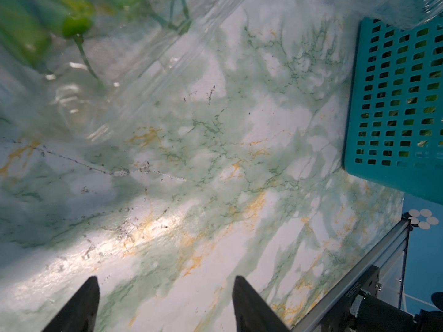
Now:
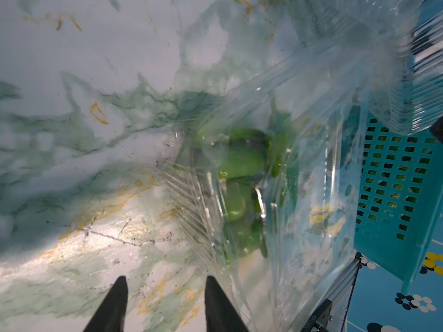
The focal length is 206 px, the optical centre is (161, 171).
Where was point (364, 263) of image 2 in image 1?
[415, 224]
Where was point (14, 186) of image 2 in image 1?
out of view
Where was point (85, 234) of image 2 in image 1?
[43, 156]
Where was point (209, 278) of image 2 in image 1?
on the gripper
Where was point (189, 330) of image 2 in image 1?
[193, 283]
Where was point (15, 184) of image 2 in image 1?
out of view
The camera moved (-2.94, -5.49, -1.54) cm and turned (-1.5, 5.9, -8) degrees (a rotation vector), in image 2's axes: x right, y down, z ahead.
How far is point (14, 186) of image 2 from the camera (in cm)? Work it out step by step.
Same point in image 1: out of view, so can't triangulate
Estimated depth ≈ 9.7 cm
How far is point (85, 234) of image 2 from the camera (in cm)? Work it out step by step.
Same point in image 1: (43, 156)
Lens distortion: small
Corrected for the turn = (43, 156) rotated by (1.5, -5.9, 8) degrees = (17, 130)
Disparity in y = 130 − 234 = -104 px
Pixels from centre = 130 − 171 = -41 px
Depth = (focal length × move down − pixels from centre × move ahead) / disparity = (206 × (-5.49) − (-41) × (-1.54)) / (-104) = (-1130.94 − 63.14) / (-104) = -1194.08 / (-104) = 11.5 cm
